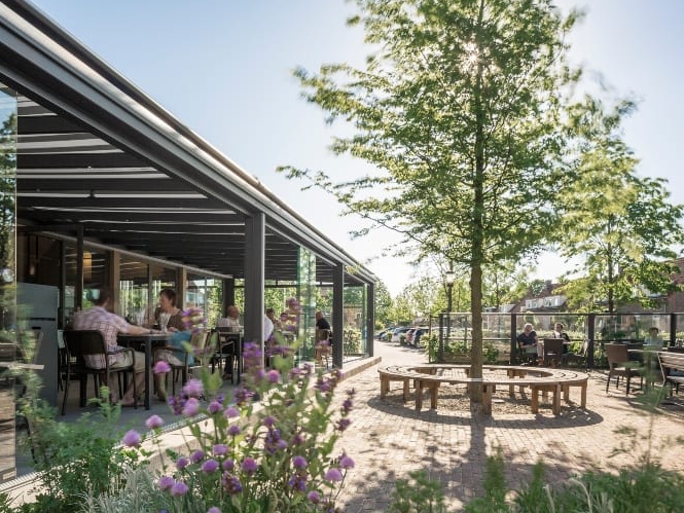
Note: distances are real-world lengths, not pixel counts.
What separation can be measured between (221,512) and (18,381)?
232 centimetres

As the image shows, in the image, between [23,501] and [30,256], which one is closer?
[23,501]

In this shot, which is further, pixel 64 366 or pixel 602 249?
pixel 602 249

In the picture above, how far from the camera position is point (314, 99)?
973 centimetres

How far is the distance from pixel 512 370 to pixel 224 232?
609 centimetres

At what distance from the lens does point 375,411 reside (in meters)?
8.91

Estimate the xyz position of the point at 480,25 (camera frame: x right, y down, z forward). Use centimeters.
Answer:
(193, -322, 866)

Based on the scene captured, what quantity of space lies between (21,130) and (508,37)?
633cm

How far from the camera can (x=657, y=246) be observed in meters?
20.5

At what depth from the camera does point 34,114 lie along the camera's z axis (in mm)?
5170

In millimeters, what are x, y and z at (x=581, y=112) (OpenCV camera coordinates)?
(3405, -2045, 8834)

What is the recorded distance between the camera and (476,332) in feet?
32.2

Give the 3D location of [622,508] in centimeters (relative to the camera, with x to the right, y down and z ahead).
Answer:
(129, 116, 286)

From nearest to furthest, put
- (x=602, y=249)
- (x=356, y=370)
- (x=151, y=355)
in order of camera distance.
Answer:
(x=151, y=355) < (x=356, y=370) < (x=602, y=249)

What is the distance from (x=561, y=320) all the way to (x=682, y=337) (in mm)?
4442

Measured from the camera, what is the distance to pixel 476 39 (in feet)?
28.2

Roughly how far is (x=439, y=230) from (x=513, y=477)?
4.92 metres

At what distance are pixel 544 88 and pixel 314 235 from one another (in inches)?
192

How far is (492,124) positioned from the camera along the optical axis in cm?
891

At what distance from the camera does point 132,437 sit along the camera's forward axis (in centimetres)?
266

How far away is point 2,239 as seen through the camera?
3927mm

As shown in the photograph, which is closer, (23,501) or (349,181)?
(23,501)

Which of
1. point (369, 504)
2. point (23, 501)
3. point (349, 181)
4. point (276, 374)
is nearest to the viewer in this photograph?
point (276, 374)
